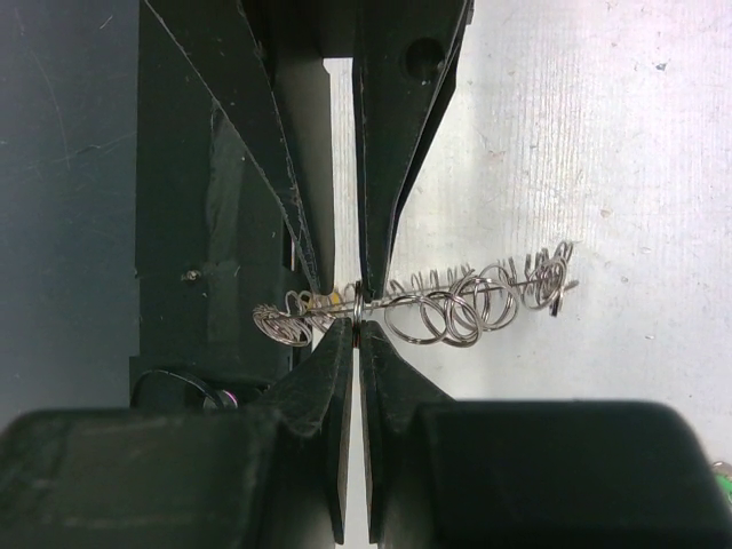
Find the distance between point (635, 525) and the camera. [centimeters] 2.8
Find the distance between point (154, 267) and the camera. [centimeters] 36.6
Find the distance between point (724, 413) and the camera. [centimeters] 26.7
Find the distance between point (114, 416) and the camera. [centimeters] 3.3
